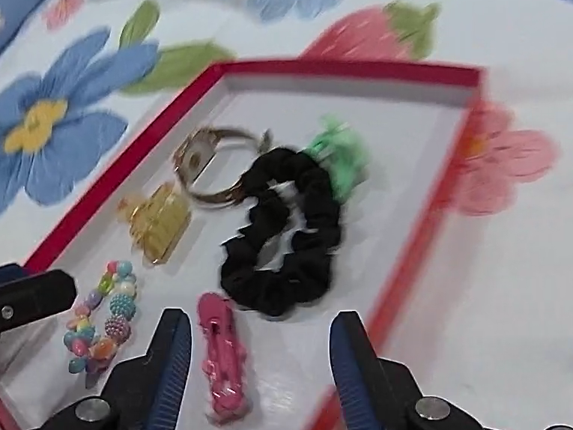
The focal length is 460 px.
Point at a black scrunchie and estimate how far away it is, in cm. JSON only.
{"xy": [304, 276], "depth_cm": 19.8}
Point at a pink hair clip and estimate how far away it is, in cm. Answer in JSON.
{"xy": [225, 350], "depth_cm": 19.2}
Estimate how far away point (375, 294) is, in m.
0.196
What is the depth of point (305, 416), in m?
0.170
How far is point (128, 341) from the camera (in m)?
0.231
